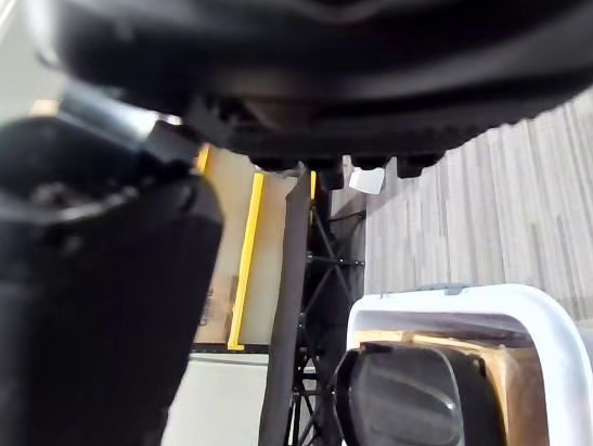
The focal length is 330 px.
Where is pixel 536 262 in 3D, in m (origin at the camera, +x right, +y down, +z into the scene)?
(0.609, 0.100, 0.794)

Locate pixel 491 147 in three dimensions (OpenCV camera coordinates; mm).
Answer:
(612, -237, 992)

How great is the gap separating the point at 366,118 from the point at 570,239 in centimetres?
91.0

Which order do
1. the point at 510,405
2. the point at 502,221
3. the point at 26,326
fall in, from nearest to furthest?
the point at 26,326 < the point at 510,405 < the point at 502,221

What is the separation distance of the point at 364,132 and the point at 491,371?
0.971 ft

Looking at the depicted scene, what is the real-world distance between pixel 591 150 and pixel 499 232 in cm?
30.1

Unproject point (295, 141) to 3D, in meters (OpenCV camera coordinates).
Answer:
(0.000, -0.016, 0.067)

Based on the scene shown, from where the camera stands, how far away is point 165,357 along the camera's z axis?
5.9 cm

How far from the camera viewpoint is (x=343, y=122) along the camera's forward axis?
0.06 metres

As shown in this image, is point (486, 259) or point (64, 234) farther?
point (486, 259)

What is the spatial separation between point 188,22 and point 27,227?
0.111 ft

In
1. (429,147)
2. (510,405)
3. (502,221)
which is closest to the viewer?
(429,147)

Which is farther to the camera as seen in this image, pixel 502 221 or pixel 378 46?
pixel 502 221

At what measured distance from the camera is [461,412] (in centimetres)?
25.6

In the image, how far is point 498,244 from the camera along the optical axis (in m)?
0.91

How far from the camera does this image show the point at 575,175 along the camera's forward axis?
0.73m

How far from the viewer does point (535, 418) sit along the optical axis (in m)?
0.25

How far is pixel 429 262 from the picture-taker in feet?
3.94

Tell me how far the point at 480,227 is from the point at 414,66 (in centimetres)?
109.2

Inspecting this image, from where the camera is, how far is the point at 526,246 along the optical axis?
825 millimetres

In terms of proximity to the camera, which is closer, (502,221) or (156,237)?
(156,237)

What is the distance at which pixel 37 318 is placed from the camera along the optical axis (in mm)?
45
